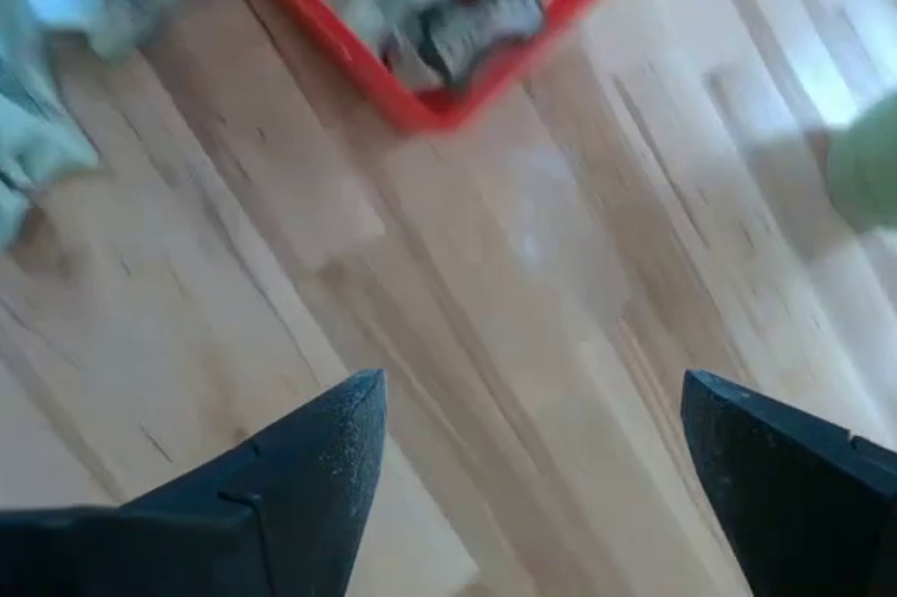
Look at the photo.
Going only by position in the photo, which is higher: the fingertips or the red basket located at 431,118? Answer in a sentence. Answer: The red basket located at 431,118 is higher in the photo.
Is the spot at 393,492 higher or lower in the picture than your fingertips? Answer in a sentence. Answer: In the picture, the spot at 393,492 appears lower than the fingertips.
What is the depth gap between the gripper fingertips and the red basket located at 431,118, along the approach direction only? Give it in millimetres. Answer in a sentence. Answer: Only counting the approach direction, the red basket located at 431,118 is forward of the fingertip plane by 91 mm.
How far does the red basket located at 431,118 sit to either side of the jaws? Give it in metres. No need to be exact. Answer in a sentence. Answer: The TCP must translate sideways to align with the red basket located at 431,118, by 0.03 m to the left.
